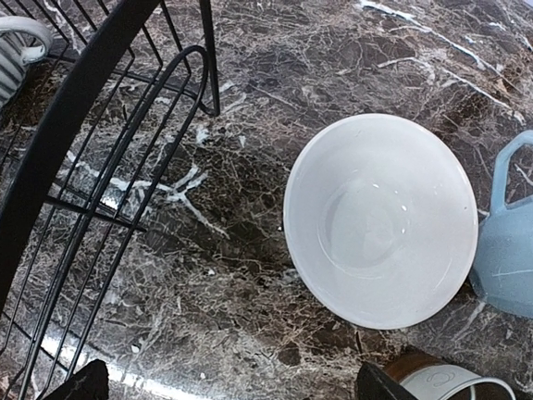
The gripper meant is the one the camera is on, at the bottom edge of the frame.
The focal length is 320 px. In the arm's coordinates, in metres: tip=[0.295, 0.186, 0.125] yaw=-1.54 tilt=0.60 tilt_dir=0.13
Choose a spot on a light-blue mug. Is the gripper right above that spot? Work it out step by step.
Light-blue mug: at (503, 268)
Where the gripper would land: (244, 326)
Gap right in the image ≈ 0.159 m
Gap up in the image ≈ 0.030 m
Image right, in the arm's axes = (cos(yaw), sin(yaw)) = (cos(-1.54), sin(-1.54)) = (0.031, -1.000)
Image up, in the arm's axes = (-sin(yaw), cos(yaw)) = (1.000, 0.031)
Move = gap right × image right + gap up × image up = 0.159 × (0.031, -1.000) + 0.030 × (1.000, 0.031) = (0.035, -0.158) m
Goal = tip + move = (0.295, 0.186) + (0.035, -0.158) = (0.330, 0.028) m
Distance to move = √(0.035² + (-0.158)²) = 0.162 m
Lined up (within 0.02 m)? 0.162 ≥ 0.02, so no
